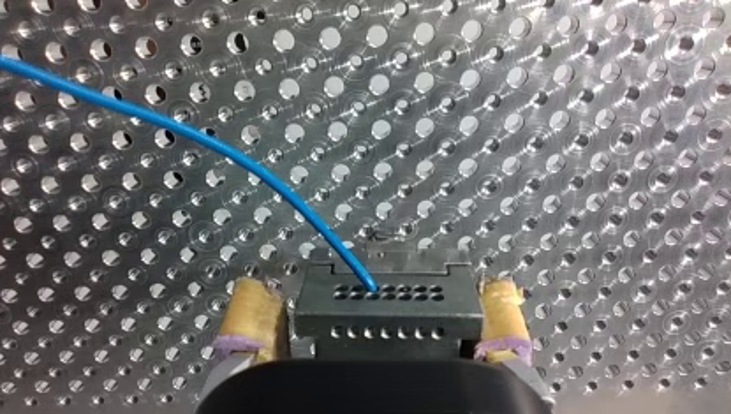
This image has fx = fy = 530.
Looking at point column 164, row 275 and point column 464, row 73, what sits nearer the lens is point column 464, row 73.
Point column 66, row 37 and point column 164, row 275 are 118 mm apart.
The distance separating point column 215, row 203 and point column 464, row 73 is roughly 131 mm.
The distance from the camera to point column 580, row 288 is 270 mm.
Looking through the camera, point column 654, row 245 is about 261 mm away.
